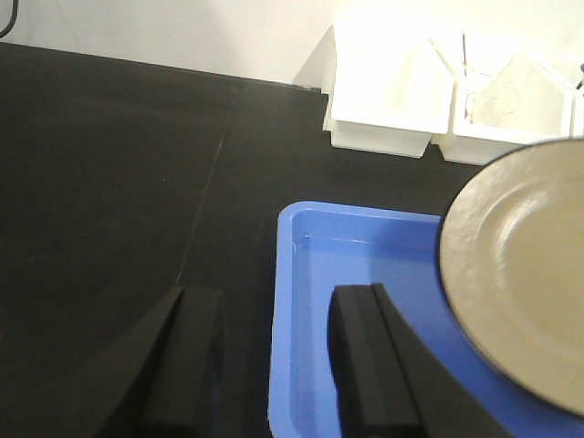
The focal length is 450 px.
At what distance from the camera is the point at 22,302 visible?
0.365 metres

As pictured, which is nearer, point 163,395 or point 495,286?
point 163,395

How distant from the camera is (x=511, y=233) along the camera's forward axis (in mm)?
364

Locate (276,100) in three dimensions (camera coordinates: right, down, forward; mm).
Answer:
(-6, -164, 729)

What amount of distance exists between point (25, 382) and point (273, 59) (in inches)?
23.81

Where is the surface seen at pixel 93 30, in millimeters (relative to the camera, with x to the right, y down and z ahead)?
(-305, -281, 742)

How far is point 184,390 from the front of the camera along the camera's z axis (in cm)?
7.9

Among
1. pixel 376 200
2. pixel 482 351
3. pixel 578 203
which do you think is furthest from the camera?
pixel 376 200

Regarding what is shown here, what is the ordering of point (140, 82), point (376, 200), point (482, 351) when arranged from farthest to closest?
point (140, 82), point (376, 200), point (482, 351)

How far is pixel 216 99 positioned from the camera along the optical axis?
70.3 cm

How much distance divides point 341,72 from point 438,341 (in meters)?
0.357

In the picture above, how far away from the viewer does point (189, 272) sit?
1.359ft

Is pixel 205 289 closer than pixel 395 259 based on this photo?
Yes

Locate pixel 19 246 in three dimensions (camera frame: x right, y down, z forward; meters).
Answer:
(-0.236, 0.040, 0.412)

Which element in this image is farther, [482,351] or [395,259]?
[395,259]

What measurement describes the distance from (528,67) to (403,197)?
33.2 cm

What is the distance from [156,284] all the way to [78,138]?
26.7cm

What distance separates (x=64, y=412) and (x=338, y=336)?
0.057 meters

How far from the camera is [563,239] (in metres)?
0.368

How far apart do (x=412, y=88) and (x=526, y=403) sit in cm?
47.4

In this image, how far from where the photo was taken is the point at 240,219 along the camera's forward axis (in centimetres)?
48.4

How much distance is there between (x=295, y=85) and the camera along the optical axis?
2.590 feet

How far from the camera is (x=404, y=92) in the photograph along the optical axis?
2.379ft
